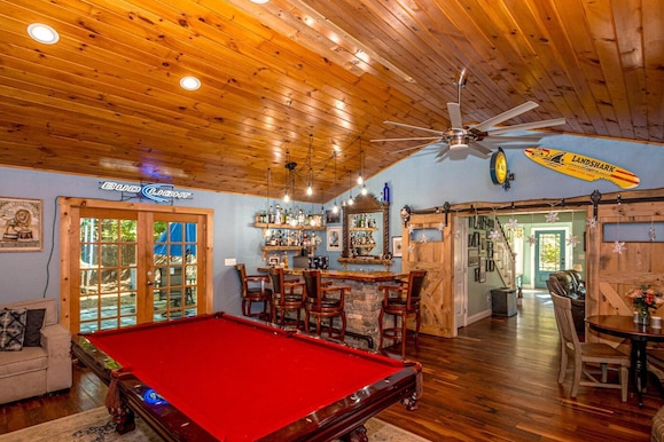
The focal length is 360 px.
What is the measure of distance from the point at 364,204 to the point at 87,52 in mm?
5105

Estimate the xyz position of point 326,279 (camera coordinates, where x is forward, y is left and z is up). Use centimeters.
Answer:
(586, 9, -96)

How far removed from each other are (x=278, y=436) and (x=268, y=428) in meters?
0.14

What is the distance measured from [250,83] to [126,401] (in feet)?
9.97

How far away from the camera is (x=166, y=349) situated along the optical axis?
267 centimetres

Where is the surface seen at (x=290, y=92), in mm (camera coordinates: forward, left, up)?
(4075, 450, 1421)

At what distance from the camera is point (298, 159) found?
5.98 m

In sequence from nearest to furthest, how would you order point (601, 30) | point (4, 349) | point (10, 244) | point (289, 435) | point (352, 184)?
point (289, 435)
point (601, 30)
point (4, 349)
point (10, 244)
point (352, 184)

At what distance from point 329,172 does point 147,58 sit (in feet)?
12.5

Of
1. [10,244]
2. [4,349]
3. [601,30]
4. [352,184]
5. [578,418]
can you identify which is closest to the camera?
[601,30]

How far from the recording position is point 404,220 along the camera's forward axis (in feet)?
21.9

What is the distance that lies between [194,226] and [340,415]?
5.43 m

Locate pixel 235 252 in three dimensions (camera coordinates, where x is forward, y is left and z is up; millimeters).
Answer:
(6808, 1779, -591)

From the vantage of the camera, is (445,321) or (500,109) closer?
(500,109)

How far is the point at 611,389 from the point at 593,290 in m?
1.35

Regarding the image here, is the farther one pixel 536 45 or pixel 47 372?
pixel 47 372

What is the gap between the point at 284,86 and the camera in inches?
156

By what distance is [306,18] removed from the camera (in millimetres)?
2872

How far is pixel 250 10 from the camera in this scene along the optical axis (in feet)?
8.92

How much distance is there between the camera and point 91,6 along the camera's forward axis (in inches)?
107

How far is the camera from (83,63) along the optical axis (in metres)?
3.20

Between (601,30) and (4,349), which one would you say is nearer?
(601,30)

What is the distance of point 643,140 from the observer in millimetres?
4374
